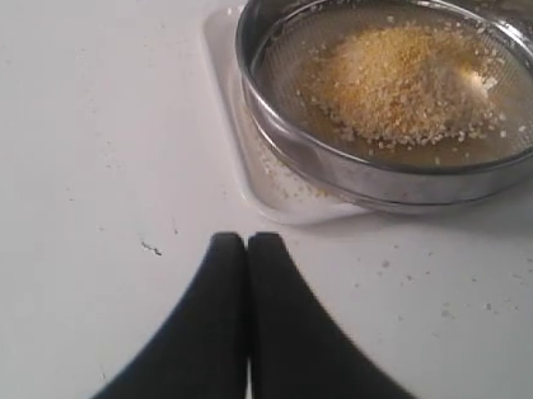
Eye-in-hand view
Question: Is the sieve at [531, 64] less than 66 cm from the gripper's fingertips? (yes/no)
Answer: Yes

